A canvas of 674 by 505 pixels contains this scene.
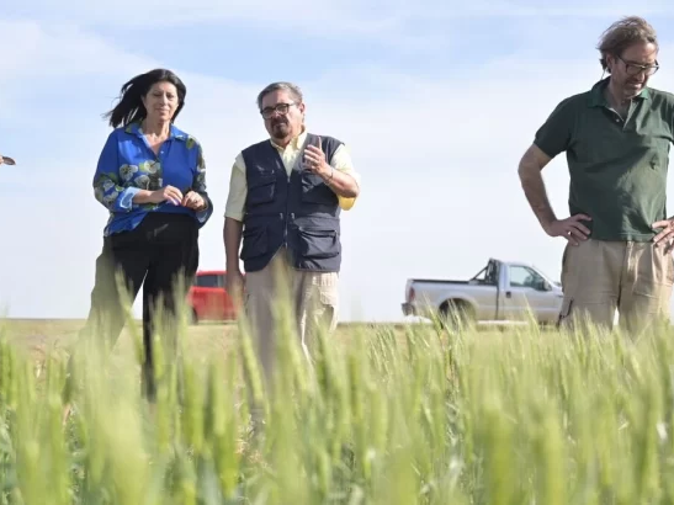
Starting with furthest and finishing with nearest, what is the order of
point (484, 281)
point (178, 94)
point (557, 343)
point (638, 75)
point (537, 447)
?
point (484, 281), point (178, 94), point (638, 75), point (557, 343), point (537, 447)

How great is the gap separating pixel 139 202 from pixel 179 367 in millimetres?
2794

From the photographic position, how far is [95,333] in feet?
5.18

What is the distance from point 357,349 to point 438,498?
431 mm

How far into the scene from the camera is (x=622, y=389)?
6.18 ft

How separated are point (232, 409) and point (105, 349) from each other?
1.71 ft

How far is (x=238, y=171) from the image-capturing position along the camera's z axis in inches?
181

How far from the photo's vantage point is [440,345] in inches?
99.7

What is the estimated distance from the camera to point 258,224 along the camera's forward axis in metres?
4.47

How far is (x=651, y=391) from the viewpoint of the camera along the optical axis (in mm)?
1239

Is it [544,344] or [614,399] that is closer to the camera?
[614,399]

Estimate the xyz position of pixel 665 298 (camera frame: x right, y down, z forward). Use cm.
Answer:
(125, 18, 404)

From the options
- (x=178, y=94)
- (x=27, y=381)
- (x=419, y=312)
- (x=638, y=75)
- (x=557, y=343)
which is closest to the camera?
(x=27, y=381)

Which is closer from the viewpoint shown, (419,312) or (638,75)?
(419,312)

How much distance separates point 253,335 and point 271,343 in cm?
232

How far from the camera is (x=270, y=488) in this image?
3.22ft

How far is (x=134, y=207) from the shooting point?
442 cm

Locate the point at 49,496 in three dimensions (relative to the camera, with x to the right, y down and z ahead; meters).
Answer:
(-0.25, 0.21, 0.91)

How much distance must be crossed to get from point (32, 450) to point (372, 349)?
77.9 inches

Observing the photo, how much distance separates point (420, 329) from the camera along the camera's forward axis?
239 cm

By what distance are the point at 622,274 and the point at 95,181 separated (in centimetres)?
221

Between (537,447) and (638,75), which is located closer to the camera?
(537,447)

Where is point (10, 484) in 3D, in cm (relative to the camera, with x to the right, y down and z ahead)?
(-49, 35, 161)
